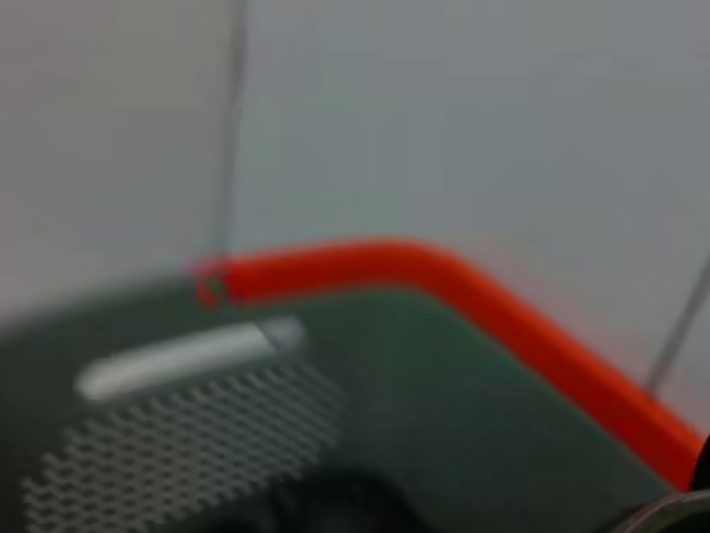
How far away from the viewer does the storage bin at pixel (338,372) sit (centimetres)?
The depth is 44.6 centimetres.

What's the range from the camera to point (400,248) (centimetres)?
Depth: 44.2 centimetres.

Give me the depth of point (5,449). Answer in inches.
It's roughly 13.6 inches from the lens.

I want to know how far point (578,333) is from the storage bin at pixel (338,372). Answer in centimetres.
They're about 13.6 centimetres apart.

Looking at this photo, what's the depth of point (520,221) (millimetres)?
Looks like 407 millimetres.

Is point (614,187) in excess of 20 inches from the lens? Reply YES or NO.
NO

